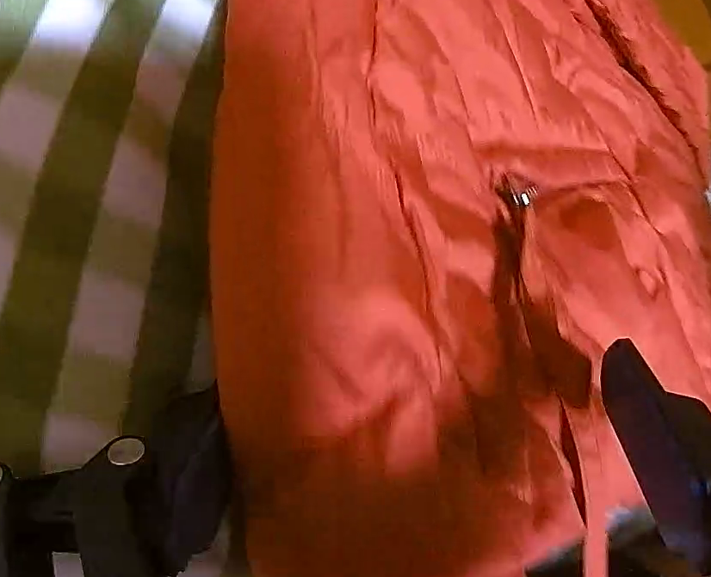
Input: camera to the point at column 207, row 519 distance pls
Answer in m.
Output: 0.082 m
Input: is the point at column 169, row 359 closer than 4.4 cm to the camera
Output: No
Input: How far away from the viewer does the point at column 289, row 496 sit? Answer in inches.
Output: 3.4 in
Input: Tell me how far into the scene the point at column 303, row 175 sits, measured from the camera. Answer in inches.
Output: 3.9 in
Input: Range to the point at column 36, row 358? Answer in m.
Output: 0.087 m
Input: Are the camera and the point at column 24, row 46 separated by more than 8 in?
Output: No
